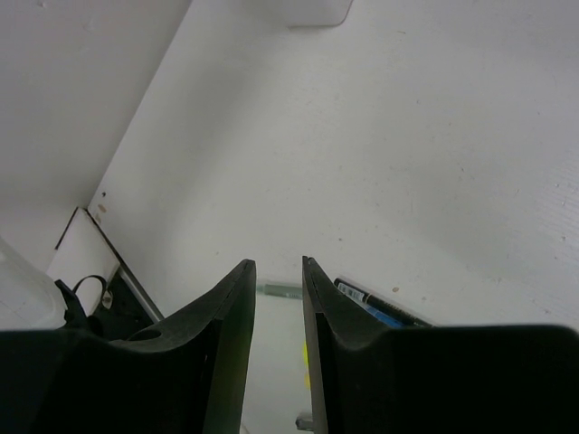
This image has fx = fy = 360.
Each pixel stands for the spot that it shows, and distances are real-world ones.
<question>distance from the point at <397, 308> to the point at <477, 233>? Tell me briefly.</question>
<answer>Estimated: 8.8 centimeters.</answer>
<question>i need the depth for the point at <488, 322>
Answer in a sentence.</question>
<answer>That's 26.3 centimeters.</answer>
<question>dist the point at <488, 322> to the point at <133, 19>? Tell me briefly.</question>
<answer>Estimated: 63.2 centimeters.</answer>
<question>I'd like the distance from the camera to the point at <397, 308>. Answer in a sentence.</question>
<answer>Its depth is about 29.9 centimeters.</answer>
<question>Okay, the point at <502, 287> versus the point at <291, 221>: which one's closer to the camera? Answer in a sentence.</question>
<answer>The nearer one is the point at <502, 287>.</answer>
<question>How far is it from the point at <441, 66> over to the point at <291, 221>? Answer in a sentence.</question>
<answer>My estimate is 20.5 centimeters.</answer>
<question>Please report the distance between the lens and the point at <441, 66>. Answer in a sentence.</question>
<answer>It's roughly 32.4 centimeters from the lens.</answer>
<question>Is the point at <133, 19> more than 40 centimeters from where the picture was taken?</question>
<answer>Yes</answer>
